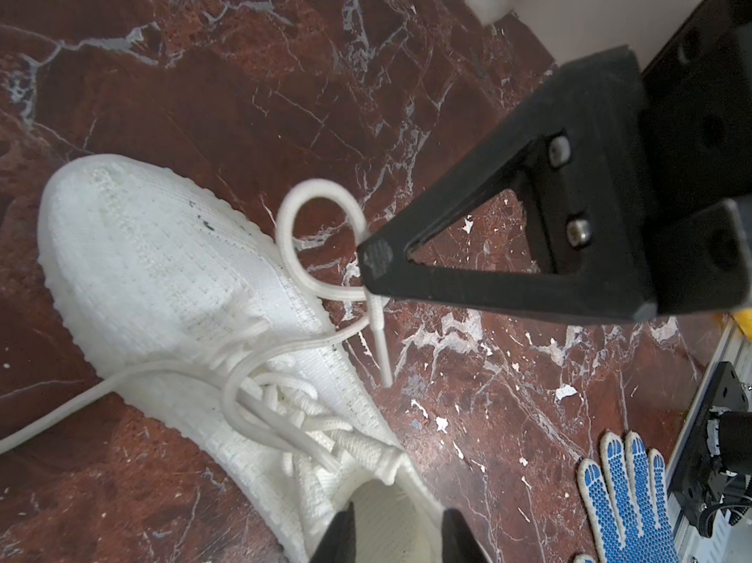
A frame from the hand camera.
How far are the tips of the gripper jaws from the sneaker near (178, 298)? About 5.1 in.
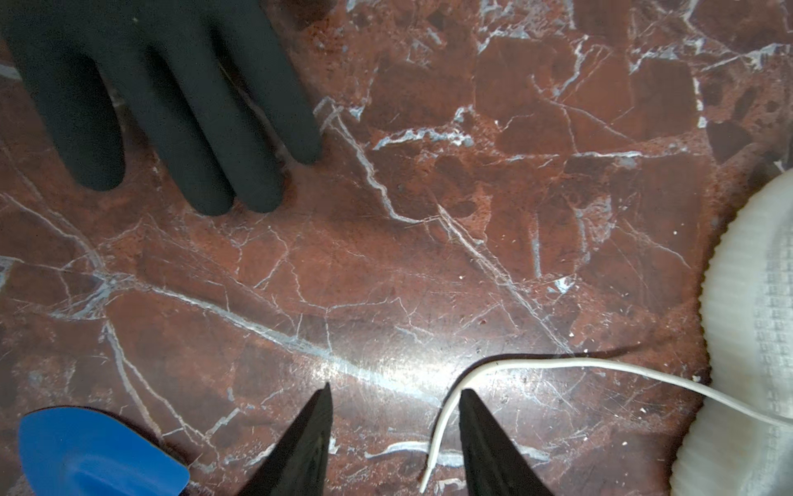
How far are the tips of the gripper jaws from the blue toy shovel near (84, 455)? About 7.8 in.
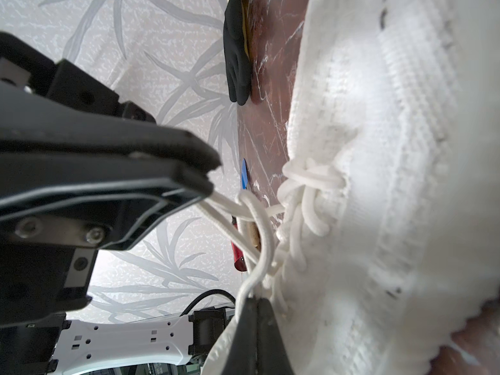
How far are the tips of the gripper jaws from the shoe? About 3.3 in.
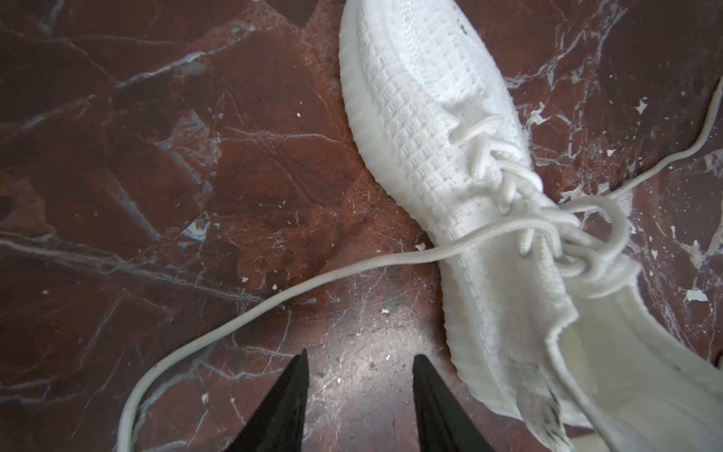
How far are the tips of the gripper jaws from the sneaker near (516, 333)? About 2.8 in.
